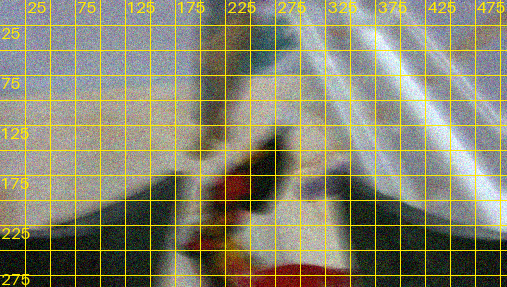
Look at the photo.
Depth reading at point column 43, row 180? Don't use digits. forty-six centimetres
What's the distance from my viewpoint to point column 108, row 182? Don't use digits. fifty centimetres
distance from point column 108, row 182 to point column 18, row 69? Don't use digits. twenty-nine centimetres
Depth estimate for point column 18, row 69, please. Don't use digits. fifty-one centimetres
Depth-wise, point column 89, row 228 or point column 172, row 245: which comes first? point column 89, row 228
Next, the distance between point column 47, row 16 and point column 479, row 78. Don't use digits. ninety-one centimetres
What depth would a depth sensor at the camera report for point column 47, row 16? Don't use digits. forty-five centimetres
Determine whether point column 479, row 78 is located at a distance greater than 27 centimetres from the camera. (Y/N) Y
